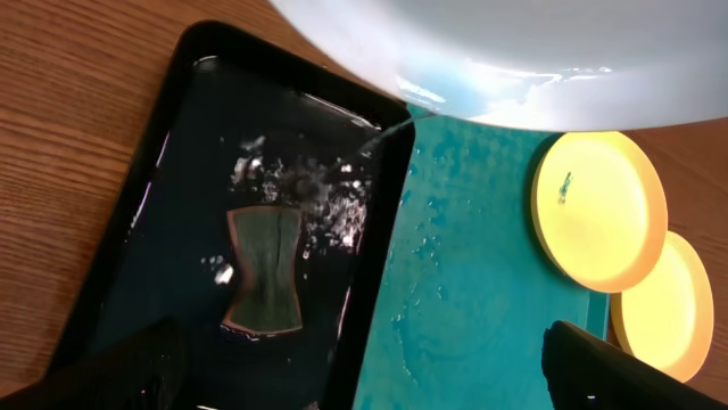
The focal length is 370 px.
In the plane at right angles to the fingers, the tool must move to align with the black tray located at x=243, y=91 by 9.6 centimetres left and 2.5 centimetres up.
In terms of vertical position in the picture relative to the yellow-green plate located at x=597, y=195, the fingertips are further down.
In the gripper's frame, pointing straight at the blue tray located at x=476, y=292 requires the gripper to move down.
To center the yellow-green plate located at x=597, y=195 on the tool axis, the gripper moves 27.4 centimetres right and 10.8 centimetres down.
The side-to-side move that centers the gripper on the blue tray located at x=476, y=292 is 10.6 centimetres right.
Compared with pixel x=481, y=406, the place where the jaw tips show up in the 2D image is higher.
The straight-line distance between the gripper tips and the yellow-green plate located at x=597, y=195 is 43.9 centimetres.
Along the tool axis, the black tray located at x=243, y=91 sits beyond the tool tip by 22.8 centimetres.
